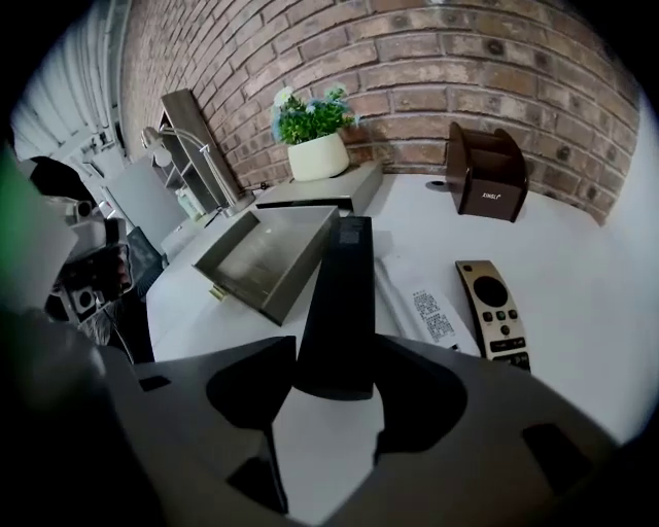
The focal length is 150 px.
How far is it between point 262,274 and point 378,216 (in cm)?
20.5

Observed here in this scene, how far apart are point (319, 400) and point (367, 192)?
0.959ft

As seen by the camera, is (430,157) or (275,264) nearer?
(275,264)

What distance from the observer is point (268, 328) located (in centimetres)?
16.1

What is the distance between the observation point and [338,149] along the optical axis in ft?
0.875

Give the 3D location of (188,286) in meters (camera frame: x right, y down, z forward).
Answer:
(-0.316, 0.052, 0.268)

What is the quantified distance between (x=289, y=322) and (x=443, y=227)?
0.769ft

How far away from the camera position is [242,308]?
7.51 inches

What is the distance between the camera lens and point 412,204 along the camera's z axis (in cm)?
24.6

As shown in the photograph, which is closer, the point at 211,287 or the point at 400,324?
the point at 400,324

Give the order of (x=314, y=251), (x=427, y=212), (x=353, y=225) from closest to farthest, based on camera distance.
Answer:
(x=353, y=225) < (x=314, y=251) < (x=427, y=212)

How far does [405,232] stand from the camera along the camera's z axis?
0.675 ft

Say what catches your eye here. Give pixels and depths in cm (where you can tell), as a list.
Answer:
- black remote (341, 289): 11.1 cm
- gray container (263, 261): 24.2 cm
- white remote (423, 304): 11.8 cm
- table (578, 257)

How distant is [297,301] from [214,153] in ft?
2.587

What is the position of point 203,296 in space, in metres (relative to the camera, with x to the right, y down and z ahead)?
(-0.234, 0.061, 0.230)

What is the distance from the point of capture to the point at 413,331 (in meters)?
0.109

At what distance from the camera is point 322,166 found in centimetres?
27.5

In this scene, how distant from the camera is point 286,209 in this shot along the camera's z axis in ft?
0.909
